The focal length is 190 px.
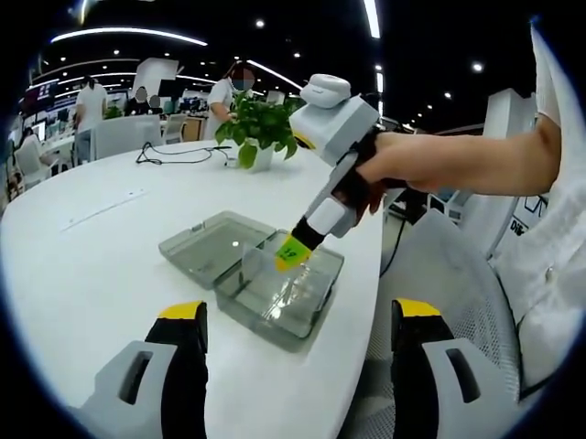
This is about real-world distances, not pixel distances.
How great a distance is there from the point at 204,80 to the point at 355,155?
604.0 cm

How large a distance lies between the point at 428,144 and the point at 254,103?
2.187 ft

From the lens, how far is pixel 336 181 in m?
0.151

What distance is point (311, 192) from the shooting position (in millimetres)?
650

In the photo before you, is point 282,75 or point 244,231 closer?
point 244,231

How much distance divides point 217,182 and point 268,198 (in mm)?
176

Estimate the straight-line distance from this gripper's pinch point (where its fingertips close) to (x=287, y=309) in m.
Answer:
0.133

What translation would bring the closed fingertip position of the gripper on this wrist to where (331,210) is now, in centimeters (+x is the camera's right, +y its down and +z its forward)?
(2.4, -6.5, 3.7)

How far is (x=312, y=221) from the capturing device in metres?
0.159

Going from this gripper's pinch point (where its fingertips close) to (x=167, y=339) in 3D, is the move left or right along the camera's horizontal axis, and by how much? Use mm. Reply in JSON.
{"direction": "left", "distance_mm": 55}

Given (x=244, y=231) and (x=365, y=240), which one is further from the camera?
(x=365, y=240)

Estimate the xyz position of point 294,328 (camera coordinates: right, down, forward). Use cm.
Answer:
(-0.3, 13.4, 20.8)

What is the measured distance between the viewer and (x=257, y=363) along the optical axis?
0.158 meters

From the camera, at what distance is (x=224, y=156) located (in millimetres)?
834

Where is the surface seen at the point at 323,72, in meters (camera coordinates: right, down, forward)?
(0.678, -3.723, 3.868)

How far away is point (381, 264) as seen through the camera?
0.390m

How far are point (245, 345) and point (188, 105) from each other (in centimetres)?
583.4

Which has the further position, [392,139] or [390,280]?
[390,280]

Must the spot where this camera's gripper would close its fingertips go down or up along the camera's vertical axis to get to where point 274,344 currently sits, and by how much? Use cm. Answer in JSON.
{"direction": "down", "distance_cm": 8.4}

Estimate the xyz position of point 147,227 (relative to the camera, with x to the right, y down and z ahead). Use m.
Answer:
(-0.287, 0.017, 0.290)

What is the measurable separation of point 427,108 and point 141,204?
5.790 m

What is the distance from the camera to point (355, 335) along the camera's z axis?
0.701 feet

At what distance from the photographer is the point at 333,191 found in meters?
0.153

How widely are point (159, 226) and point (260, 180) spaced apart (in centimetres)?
39.6

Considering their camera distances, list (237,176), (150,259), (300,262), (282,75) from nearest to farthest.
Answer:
1. (300,262)
2. (150,259)
3. (237,176)
4. (282,75)

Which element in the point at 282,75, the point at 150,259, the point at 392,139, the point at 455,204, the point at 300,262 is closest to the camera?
the point at 392,139

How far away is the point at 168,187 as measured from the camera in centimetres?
44.5
